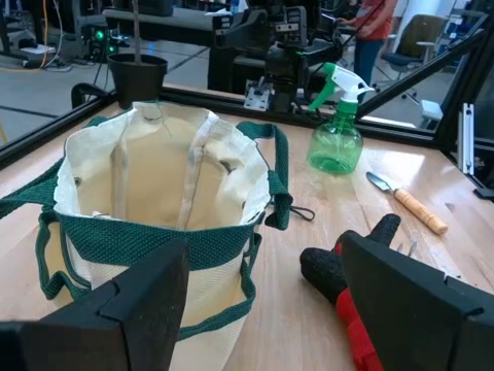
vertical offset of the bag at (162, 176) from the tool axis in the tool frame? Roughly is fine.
It's 0.04 meters down in the gripper's frame.
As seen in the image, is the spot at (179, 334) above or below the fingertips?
In the image, the spot at (179, 334) is below the fingertips.
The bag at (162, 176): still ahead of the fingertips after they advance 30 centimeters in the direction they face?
nope
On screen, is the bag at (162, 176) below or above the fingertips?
In the 2D image, the bag at (162, 176) is above the fingertips.
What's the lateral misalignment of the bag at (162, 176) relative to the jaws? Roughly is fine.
Best guess: 0.08 meters left.
